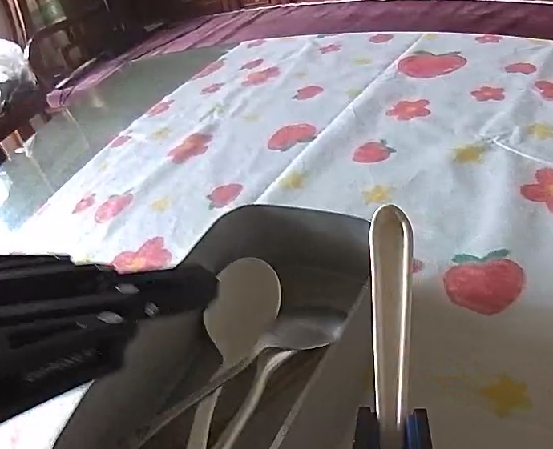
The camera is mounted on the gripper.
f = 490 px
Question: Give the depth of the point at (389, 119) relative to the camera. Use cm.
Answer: 46.2 cm

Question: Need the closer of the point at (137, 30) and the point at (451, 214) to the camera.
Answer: the point at (451, 214)

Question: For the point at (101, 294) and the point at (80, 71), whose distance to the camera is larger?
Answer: the point at (80, 71)

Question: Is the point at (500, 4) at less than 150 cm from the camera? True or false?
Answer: true

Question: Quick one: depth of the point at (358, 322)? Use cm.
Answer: 22.7 cm

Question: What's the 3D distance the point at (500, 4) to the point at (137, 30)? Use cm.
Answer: 136.2 cm

